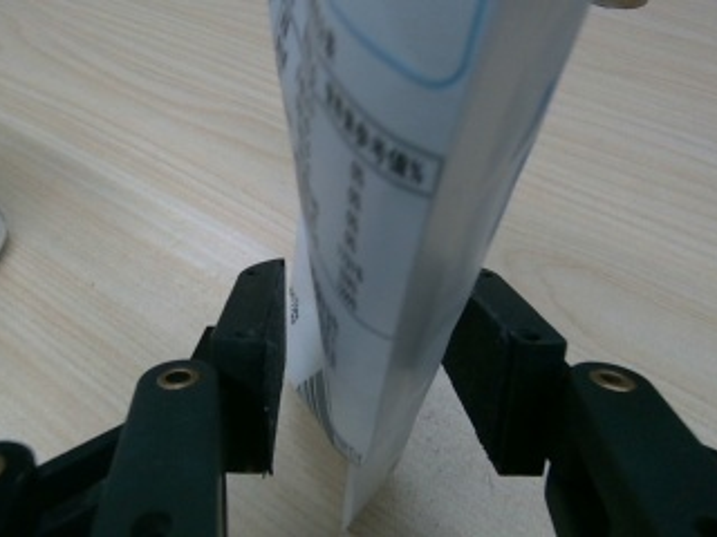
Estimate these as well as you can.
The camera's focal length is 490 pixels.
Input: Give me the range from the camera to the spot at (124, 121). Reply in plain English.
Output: The spot at (124, 121) has a depth from the camera of 21 cm.
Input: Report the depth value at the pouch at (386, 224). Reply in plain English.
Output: In camera coordinates, the pouch at (386, 224) has a depth of 4 cm.
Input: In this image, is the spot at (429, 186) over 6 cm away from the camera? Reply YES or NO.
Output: NO
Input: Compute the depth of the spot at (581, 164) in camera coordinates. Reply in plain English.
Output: The spot at (581, 164) has a depth from the camera of 22 cm.
